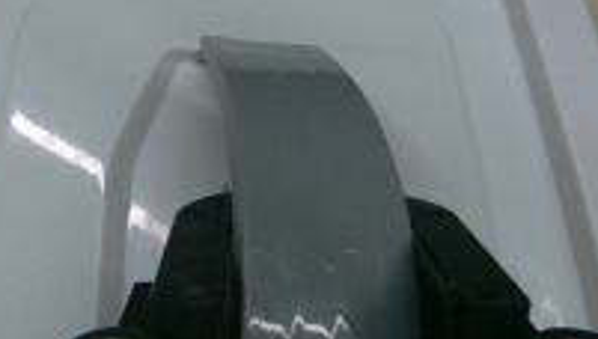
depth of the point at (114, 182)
~11.8 cm
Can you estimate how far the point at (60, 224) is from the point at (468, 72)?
~9.1 cm
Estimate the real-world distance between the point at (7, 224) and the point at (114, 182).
~2.0 cm
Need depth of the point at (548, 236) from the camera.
~12.4 cm
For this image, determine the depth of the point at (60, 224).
~11.2 cm
